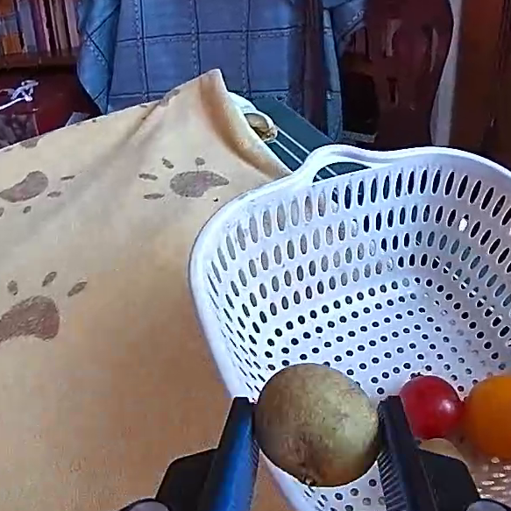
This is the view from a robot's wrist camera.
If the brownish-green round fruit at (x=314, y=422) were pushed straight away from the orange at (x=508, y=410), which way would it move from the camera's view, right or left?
Left.

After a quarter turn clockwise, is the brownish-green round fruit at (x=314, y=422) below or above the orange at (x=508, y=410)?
Above.

